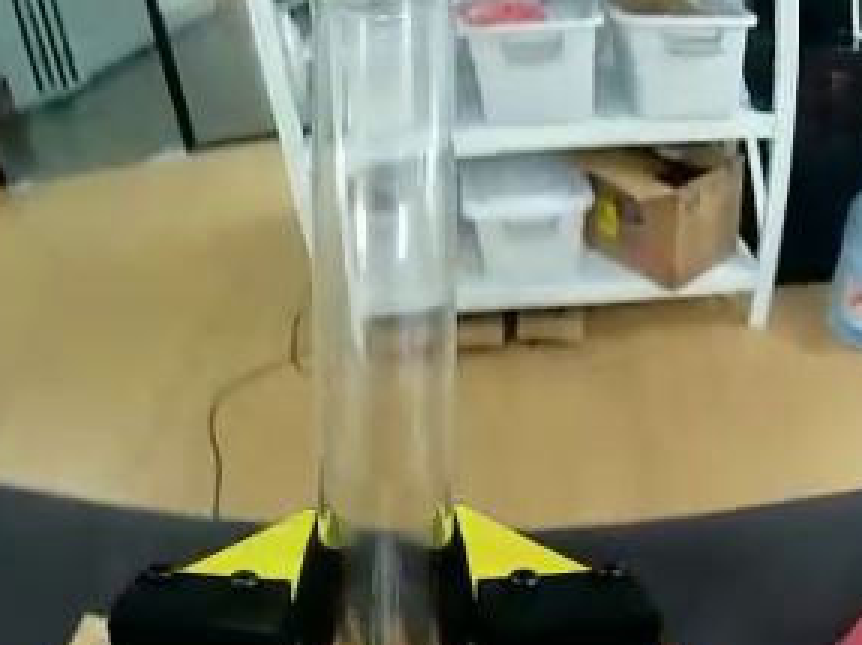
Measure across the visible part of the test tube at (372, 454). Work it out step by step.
Actual size ≈ 2.0 cm
Edge pixels: (319, 454), (449, 454)
Size in pixels = 449 - 319 = 130 px
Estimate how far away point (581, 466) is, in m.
1.273
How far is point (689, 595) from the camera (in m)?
0.274
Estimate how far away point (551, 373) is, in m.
1.528
